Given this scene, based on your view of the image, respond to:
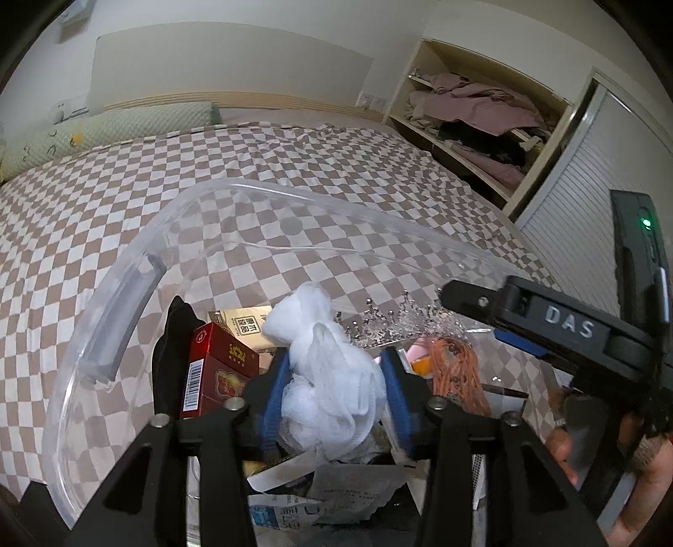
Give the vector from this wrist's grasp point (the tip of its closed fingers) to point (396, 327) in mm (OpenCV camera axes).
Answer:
(67, 7, 138)

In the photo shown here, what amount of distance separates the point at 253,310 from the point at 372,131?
1060mm

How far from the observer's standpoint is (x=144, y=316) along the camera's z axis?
27.7 centimetres

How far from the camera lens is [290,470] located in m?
0.141

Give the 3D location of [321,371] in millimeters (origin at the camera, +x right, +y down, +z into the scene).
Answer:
(-5, 30, 91)

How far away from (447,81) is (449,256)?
1179mm

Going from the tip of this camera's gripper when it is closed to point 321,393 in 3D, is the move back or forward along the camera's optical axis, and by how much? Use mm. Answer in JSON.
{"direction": "back", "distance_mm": 43}

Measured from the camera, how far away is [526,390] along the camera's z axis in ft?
1.219

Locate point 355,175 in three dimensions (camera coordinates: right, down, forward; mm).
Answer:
(63, -322, 688)

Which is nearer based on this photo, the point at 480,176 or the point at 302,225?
the point at 302,225

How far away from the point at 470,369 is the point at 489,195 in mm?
1040

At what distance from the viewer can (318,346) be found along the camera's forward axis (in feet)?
0.316

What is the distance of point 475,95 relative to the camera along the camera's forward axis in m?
0.760

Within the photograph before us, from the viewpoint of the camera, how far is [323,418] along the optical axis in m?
0.085

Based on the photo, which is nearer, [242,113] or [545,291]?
[545,291]

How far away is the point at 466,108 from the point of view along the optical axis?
787mm

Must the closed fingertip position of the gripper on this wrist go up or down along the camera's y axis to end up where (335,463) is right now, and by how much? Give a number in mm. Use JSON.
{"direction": "down", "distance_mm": 75}

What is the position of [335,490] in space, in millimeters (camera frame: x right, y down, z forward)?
(1, 139, 138)

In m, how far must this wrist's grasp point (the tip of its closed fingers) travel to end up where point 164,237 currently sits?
0.128

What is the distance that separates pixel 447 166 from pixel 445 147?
0.315ft

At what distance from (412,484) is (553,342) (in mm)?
151

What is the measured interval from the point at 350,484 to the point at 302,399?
0.106m

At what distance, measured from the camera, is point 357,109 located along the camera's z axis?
104.9 cm

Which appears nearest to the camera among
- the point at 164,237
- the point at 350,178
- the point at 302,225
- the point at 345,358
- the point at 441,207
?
the point at 345,358

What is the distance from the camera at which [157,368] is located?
127 millimetres

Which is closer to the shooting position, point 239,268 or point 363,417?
point 363,417

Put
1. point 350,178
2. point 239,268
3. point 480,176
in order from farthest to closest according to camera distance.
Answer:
point 480,176 → point 350,178 → point 239,268
